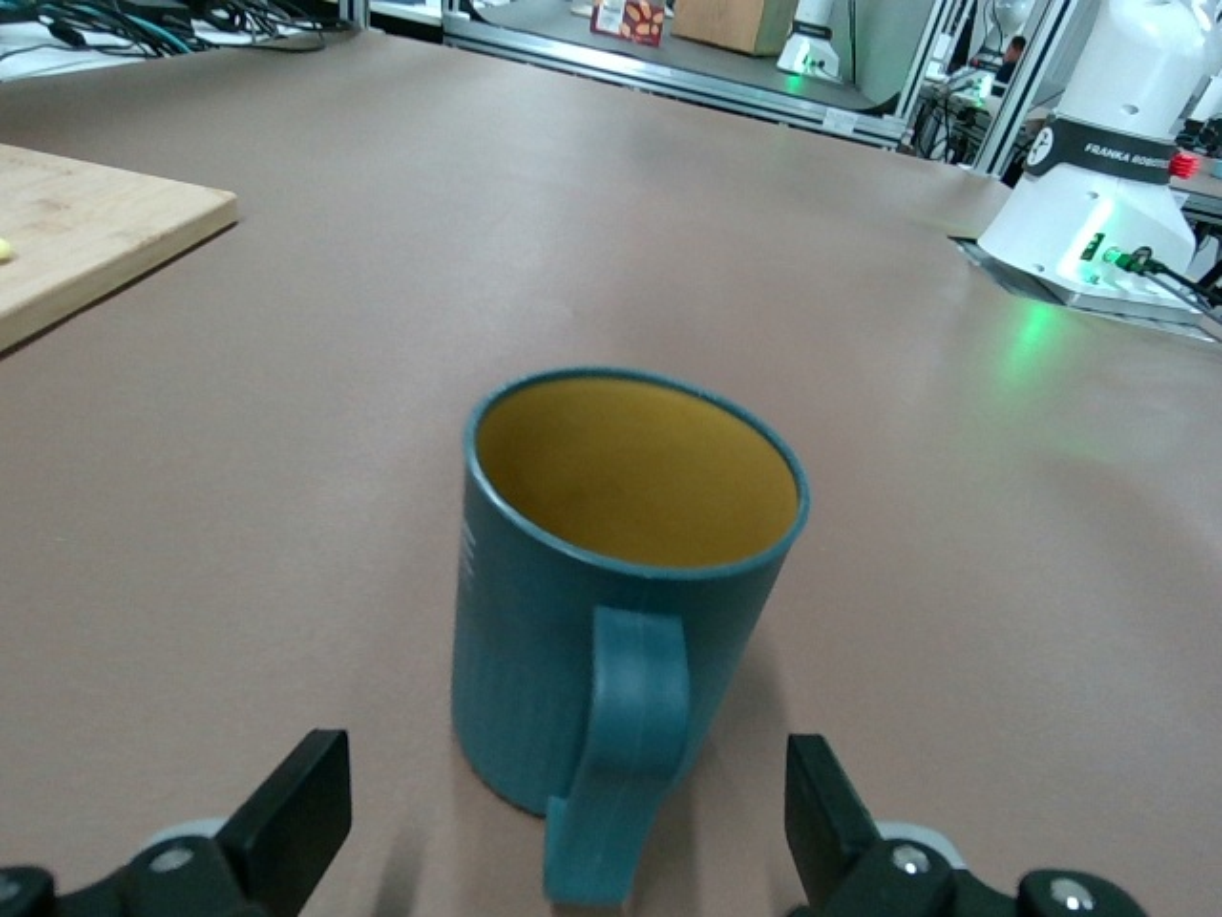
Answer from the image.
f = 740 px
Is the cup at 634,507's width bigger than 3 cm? yes
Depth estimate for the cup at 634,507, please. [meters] Approximately 0.215 m.
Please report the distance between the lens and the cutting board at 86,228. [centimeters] Its depth is about 39.3 cm.
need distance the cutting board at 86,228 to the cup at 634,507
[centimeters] About 36.7 cm apart.
